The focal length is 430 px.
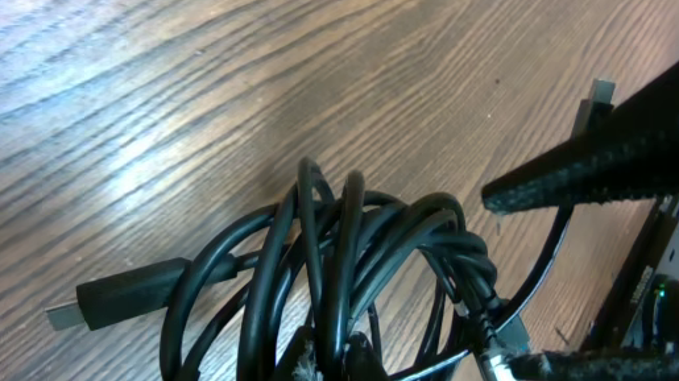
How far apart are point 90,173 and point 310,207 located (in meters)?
0.096

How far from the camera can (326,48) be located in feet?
0.689

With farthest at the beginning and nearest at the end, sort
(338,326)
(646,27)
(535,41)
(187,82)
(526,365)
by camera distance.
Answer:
(646,27), (535,41), (187,82), (526,365), (338,326)

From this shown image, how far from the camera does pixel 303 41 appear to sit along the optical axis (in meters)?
0.203

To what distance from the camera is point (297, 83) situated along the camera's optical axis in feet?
0.659

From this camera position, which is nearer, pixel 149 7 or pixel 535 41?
pixel 149 7

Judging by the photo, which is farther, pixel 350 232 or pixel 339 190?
pixel 339 190

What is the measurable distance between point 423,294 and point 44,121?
0.664 ft

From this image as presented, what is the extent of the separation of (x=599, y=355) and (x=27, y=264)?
17.4 centimetres

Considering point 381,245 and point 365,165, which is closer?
point 381,245

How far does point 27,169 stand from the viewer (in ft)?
0.465

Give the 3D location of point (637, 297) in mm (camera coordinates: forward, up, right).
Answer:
(366, -93, 258)

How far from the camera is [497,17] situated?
28.9cm

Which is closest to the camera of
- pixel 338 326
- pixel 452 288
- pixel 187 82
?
pixel 338 326

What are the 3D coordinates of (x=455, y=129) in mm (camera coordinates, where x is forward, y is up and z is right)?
(266, 37, 71)

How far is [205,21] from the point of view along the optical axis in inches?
6.93

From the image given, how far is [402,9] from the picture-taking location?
0.240 m

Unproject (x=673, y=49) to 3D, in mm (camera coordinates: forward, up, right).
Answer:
(471, 155, 367)

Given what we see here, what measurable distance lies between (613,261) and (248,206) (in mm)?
364

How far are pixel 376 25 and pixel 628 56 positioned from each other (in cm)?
31.3

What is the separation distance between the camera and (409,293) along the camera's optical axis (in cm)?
24.5

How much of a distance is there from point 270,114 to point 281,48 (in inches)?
1.22

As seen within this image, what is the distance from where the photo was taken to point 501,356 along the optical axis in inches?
5.39
